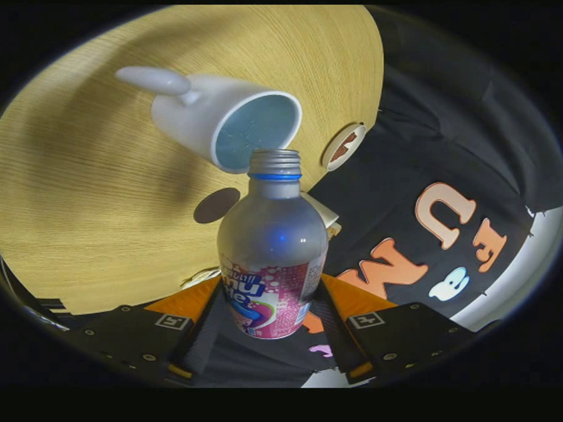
The bottle: how wide in m? A rough figure will do.
roughly 0.06 m
what depth is the bottle at
(in m) A rough figure will do.
roughly 0.10 m
